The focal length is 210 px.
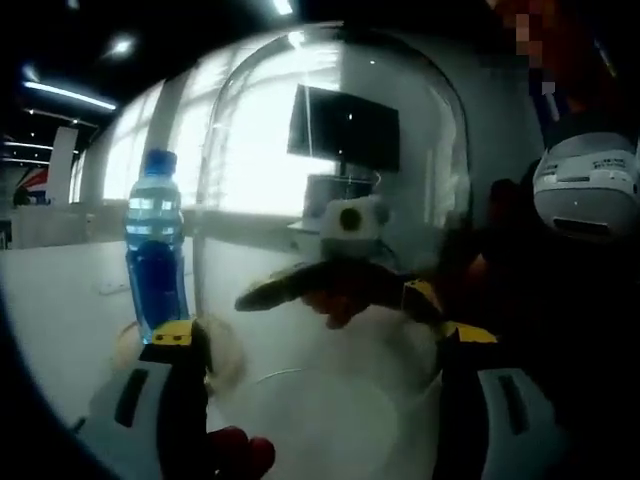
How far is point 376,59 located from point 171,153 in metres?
1.69

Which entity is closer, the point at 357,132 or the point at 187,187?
the point at 357,132

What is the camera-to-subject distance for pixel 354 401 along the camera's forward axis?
16.4 centimetres

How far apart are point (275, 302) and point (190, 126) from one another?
2188mm

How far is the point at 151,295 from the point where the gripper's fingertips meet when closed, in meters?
0.17

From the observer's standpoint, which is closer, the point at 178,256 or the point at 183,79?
the point at 178,256

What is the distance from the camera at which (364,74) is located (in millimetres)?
1193

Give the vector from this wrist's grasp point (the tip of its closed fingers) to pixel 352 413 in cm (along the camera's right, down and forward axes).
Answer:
(2.8, 12.4, 2.5)

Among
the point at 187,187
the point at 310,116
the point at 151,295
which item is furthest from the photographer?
the point at 187,187

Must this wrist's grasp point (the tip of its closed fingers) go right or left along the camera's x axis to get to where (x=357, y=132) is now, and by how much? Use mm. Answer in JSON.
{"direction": "right", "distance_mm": 162}

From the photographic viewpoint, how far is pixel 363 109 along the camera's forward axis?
96.7 centimetres

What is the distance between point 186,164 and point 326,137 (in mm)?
1450

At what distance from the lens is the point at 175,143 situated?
1.62 metres

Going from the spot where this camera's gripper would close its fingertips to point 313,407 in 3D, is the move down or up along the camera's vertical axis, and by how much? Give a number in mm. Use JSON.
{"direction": "down", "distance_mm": 119}

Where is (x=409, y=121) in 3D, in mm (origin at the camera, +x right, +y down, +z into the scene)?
(534, -718, 1142)

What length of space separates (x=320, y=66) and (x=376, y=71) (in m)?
0.42

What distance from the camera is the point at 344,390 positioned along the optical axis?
18.1 cm

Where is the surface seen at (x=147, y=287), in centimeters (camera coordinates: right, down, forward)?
(-17.0, 5.1, 14.3)

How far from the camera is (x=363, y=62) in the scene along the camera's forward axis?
1189 millimetres

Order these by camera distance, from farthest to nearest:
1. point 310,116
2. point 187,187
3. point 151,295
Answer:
point 187,187 → point 310,116 → point 151,295

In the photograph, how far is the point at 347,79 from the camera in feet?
3.98

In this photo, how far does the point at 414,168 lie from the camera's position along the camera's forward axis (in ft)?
3.75

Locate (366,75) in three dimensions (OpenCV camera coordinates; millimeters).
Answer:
(292, -1137, 1191)

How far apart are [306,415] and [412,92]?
1632mm

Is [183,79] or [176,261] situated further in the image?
[183,79]

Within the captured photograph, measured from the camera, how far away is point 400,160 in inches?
44.74

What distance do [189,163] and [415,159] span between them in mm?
1839
